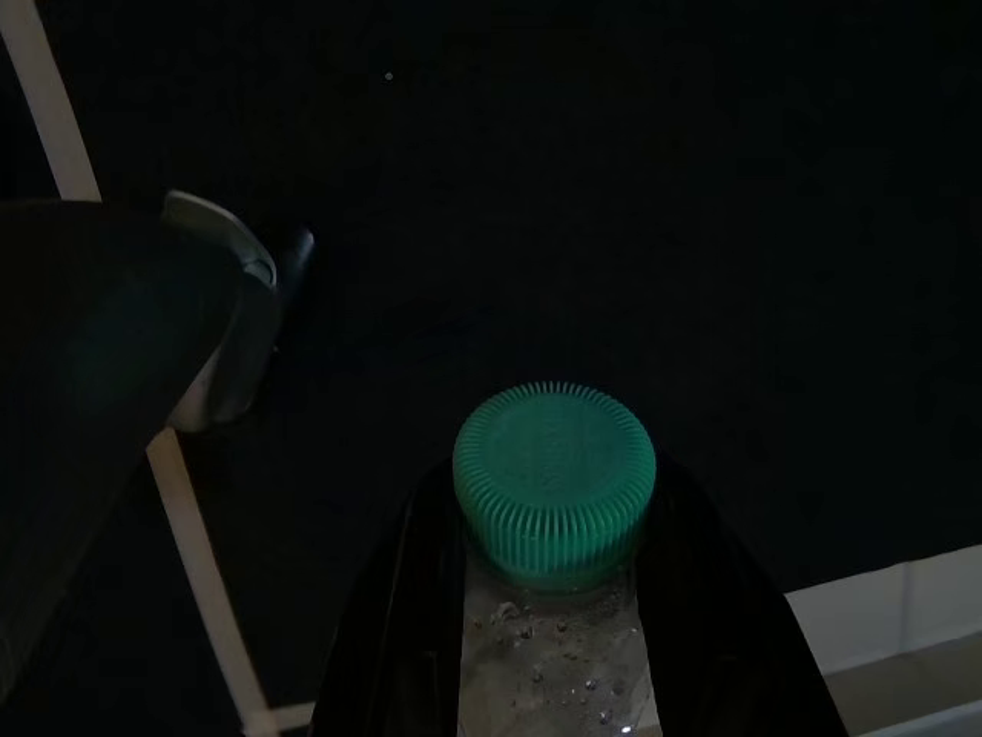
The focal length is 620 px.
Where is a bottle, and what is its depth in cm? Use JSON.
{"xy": [557, 505], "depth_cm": 7.7}
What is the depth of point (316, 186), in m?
0.551
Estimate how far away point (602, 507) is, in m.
0.077
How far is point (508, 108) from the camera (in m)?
0.559
